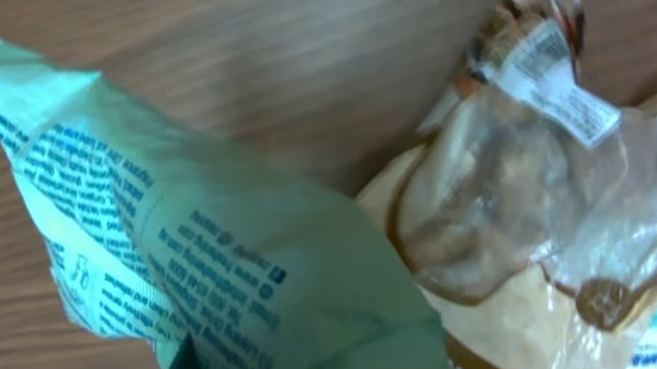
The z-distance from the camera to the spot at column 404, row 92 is 27.8cm.
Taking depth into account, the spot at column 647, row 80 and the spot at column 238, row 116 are 19.8cm apart.
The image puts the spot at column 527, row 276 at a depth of 23.3cm.
